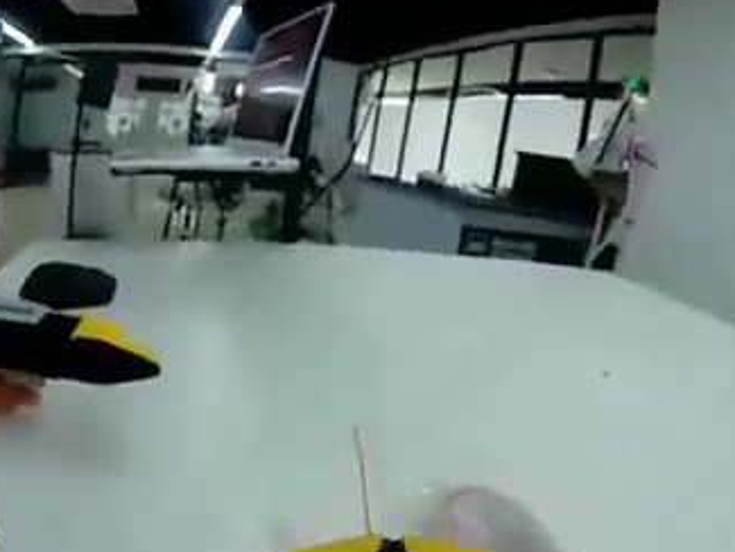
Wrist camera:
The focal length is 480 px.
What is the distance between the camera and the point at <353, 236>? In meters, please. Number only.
3.484
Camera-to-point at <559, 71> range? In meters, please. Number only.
4.256
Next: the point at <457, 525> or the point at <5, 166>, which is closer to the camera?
point at <457, 525>
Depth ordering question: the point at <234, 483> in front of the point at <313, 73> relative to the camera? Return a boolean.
true
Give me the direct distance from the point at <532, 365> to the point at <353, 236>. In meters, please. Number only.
3.085
